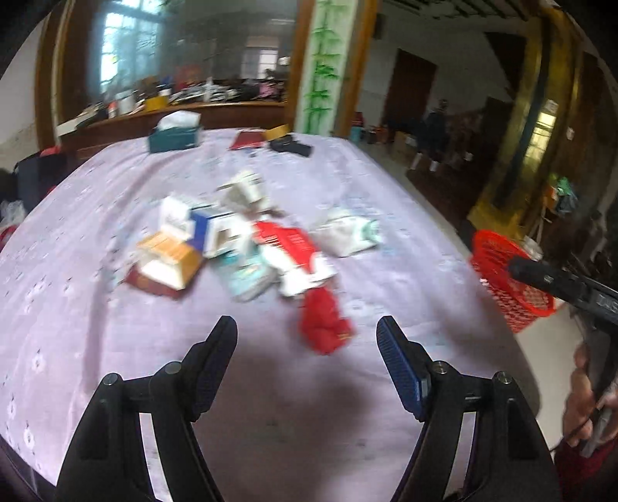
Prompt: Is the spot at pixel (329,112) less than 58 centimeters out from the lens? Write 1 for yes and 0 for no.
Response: 0

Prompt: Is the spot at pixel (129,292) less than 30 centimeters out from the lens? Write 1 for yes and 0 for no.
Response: 1

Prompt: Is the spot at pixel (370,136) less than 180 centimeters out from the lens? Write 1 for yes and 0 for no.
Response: 0

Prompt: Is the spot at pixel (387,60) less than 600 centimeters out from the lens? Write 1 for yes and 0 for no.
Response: 1

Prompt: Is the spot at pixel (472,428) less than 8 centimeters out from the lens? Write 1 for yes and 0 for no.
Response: 0

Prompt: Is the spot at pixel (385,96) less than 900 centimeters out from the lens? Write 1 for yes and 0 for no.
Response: 1

